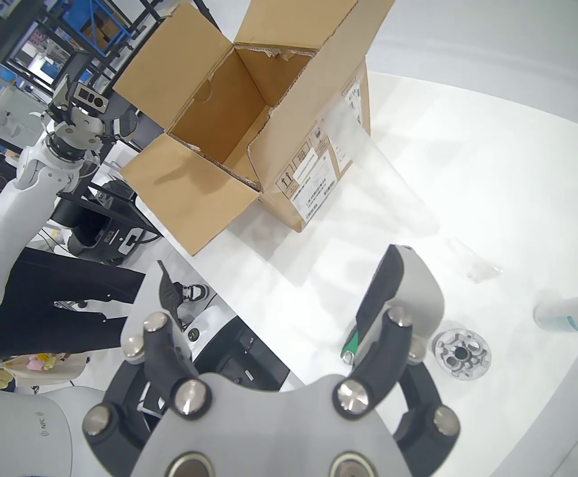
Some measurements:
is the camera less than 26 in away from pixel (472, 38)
No
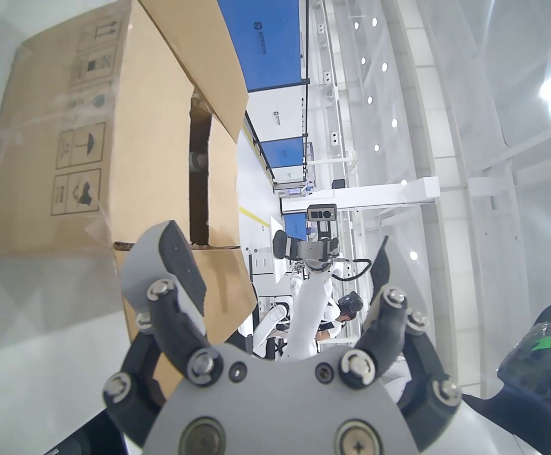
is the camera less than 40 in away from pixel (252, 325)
No
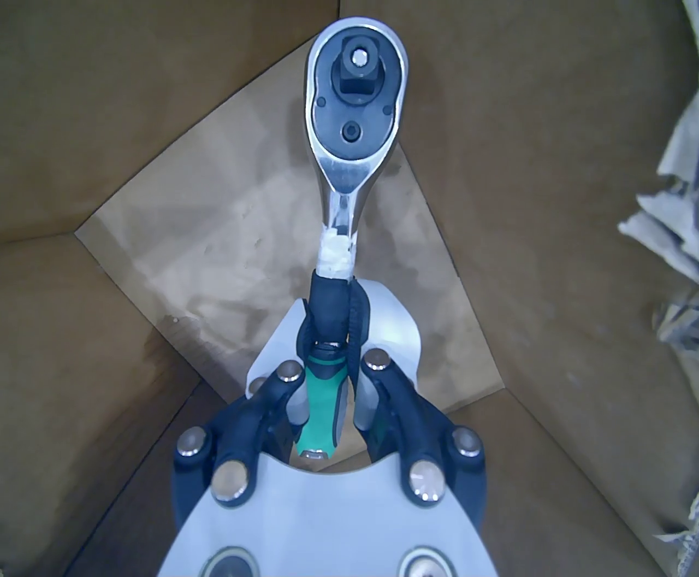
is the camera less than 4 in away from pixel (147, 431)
No
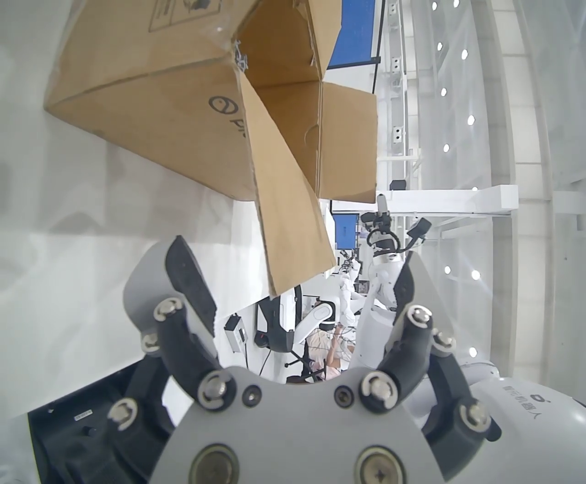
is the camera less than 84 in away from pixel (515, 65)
No
